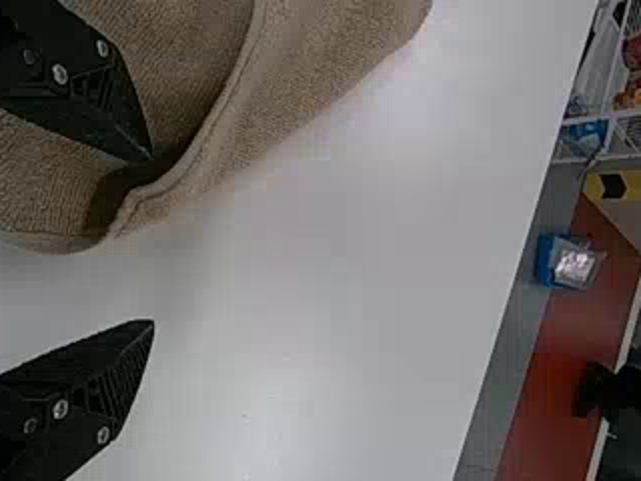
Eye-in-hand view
Estimate the real-world distance between the surface at (581, 287) and the surface at (121, 241). In m, please. Format: JSON
Answer: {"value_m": 2.08}
Estimate the real-world distance between the surface at (521, 145) and the surface at (553, 455). In m, please. Format: JSON
Answer: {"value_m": 2.25}
Estimate the real-world distance between the surface at (535, 249) and the surface at (271, 109). In m, please. Format: JSON
Answer: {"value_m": 1.91}
Tell me the distance between the camera and the surface at (271, 109). In m, please. Format: JSON
Answer: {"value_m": 0.24}
Which of the surface at (121, 241) and the surface at (521, 145) is at the front, depth-wise? Format: JSON
Answer: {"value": "surface at (121, 241)"}
In this picture, how far from the camera is the surface at (639, 25)? In m, please. Format: JSON
Answer: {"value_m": 1.86}
